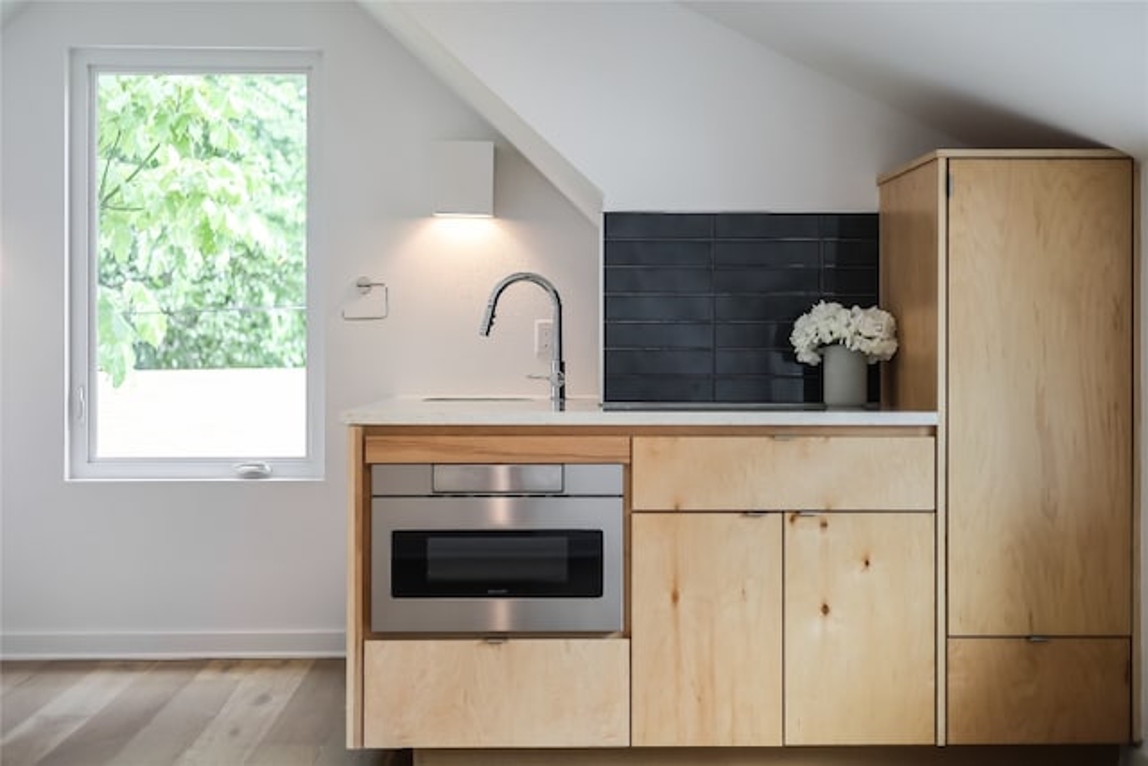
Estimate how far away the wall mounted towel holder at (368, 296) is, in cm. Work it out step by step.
Endpoints: (342, 306), (388, 306)
Actual size ≈ 15.4 cm
Apparent size = 388 - 342 = 46 px
Focal length ≈ 1250 px
Distance = focal length · actual size / apparent size = 1250 · 15.4 / 46 = 418.5 cm
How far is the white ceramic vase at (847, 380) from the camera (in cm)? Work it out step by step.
Endpoints: (844, 345), (844, 408)
Actual size ≈ 16.9 cm
Apparent size = 408 - 345 = 63 px
Distance = focal length · actual size / apparent size = 1250 · 16.9 / 63 = 335.3 cm
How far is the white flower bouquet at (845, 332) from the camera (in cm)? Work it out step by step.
Endpoints: (790, 334), (897, 331)
Actual size ≈ 28.4 cm
Apparent size = √((897 - 790)² + (334 - 331)²) = 107 px
Distance = focal length · actual size / apparent size = 1250 · 28.4 / 107 = 331.8 cm
